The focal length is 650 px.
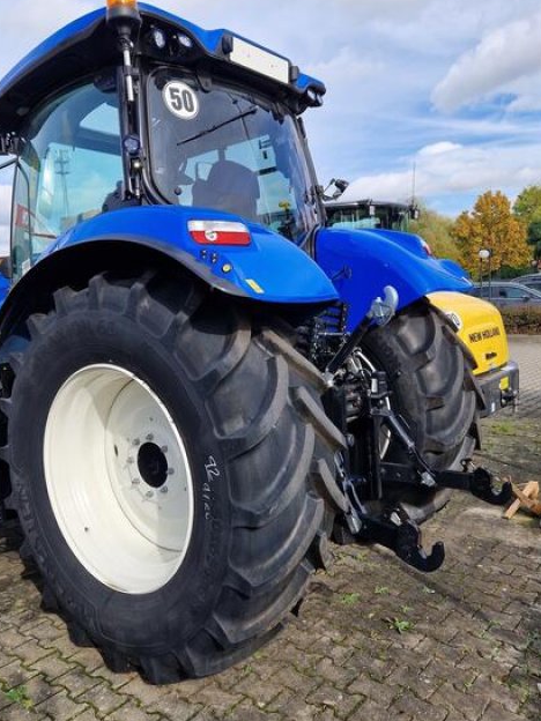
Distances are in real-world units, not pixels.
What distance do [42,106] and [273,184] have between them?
3.86 ft

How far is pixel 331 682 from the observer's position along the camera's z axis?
2.43 metres

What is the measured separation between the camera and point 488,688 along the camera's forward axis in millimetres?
2415

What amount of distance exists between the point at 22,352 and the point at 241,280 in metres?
1.28

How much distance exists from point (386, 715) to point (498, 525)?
203cm

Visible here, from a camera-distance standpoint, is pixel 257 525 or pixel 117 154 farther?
pixel 117 154

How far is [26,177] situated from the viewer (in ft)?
10.8

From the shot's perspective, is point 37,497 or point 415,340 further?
point 415,340

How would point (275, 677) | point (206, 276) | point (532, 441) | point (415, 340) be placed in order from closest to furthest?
1. point (206, 276)
2. point (275, 677)
3. point (415, 340)
4. point (532, 441)

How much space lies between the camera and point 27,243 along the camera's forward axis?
3326mm

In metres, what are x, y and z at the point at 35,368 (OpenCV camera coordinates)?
(-0.91, 0.03, 2.52)

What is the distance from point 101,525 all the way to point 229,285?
1.27 meters

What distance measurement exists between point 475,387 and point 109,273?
2.16 metres

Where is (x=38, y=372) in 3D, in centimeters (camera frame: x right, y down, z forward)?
(-90, 5, 251)

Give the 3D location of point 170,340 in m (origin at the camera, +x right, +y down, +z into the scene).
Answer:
(-0.32, -0.07, 2.11)

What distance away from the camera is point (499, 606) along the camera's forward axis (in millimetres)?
2996

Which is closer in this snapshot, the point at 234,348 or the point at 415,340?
the point at 234,348

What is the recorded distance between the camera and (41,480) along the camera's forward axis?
2601 millimetres

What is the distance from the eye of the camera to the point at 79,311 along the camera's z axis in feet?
7.67

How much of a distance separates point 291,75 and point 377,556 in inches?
98.8

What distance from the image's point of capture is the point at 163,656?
2.26m

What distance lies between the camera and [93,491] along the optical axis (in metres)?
2.71

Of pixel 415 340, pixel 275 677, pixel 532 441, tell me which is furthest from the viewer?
pixel 532 441
